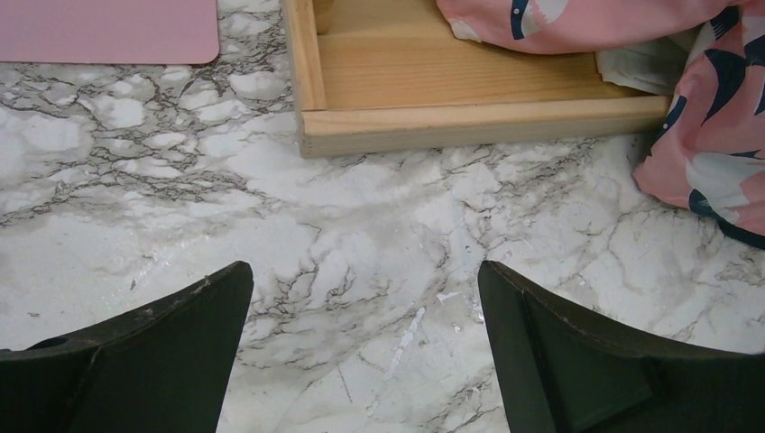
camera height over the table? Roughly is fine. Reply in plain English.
The lens's height over the table is 290 mm.
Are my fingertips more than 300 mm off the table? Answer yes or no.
No.
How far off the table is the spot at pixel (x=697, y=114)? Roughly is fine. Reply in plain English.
The spot at pixel (x=697, y=114) is 69 mm above the table.
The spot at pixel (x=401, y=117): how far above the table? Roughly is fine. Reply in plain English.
The spot at pixel (x=401, y=117) is 53 mm above the table.
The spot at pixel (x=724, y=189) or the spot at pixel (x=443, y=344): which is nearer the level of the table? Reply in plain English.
Of the spot at pixel (x=724, y=189) and the spot at pixel (x=443, y=344), the spot at pixel (x=443, y=344) is lower.
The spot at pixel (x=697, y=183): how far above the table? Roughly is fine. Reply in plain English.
Relative to the table, the height of the spot at pixel (x=697, y=183) is 42 mm.
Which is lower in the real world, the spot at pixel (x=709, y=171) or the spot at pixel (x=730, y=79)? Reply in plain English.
The one that's lower is the spot at pixel (x=709, y=171).
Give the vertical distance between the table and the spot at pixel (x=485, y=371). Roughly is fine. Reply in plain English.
Measured up from the table, the spot at pixel (x=485, y=371) is at 0 mm.
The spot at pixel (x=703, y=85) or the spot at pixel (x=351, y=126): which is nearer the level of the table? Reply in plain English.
The one that's lower is the spot at pixel (x=351, y=126).
